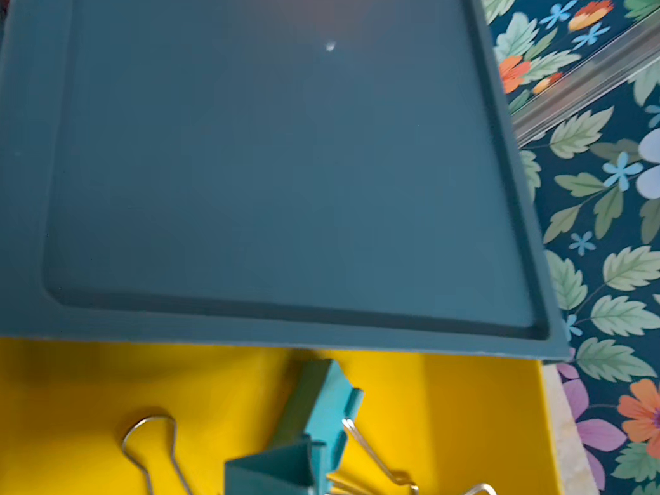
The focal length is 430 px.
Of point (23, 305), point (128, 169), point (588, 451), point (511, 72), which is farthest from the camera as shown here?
point (588, 451)

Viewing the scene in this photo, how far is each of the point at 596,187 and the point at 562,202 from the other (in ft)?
0.134

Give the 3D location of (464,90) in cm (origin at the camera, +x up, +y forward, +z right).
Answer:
(6.1, 19.4, 5.5)

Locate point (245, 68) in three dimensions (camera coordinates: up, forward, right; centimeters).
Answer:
(5.1, 13.2, -2.7)

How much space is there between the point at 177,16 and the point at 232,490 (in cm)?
11.9

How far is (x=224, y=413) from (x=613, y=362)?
1.869 ft

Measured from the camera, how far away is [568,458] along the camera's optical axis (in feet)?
1.679

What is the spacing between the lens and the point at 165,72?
0.114m

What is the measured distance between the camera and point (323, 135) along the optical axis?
0.140 m

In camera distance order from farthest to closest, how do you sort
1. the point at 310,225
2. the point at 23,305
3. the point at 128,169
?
the point at 310,225 → the point at 128,169 → the point at 23,305

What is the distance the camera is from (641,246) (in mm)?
546

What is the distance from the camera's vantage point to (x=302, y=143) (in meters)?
0.134

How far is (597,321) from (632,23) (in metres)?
0.316

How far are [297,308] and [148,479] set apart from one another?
0.258 feet

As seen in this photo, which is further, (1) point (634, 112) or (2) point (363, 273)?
(1) point (634, 112)

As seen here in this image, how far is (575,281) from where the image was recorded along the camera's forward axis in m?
0.598

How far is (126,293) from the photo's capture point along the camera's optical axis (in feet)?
0.287

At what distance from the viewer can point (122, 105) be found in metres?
0.104

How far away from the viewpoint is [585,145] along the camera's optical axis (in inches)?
23.25

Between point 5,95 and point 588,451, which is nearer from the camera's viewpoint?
point 5,95

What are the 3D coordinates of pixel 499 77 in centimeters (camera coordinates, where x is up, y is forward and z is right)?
(6.9, 20.6, 7.2)

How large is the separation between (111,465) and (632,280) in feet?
1.971

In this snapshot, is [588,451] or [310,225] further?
[588,451]
